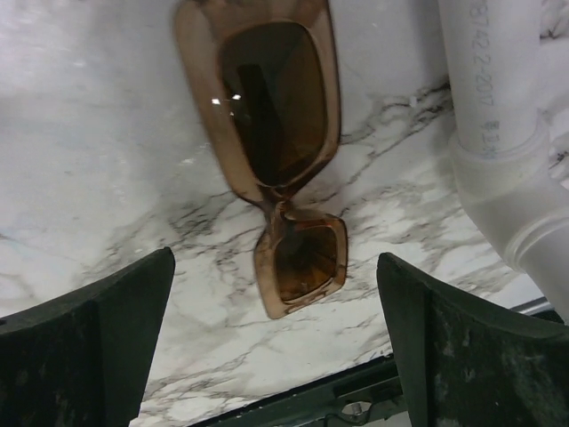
Query: The surface at <252, 216> closer than 8.2 cm to the lens? (Y/N)
Result: N
Query: What's the depth of the surface at <234, 294> in this frame?
Result: The camera is 20 cm from the surface at <234, 294>.
Query: Length of the straight line joining the surface at <252, 216> and the surface at <27, 36>?
Result: The distance is about 10 cm.
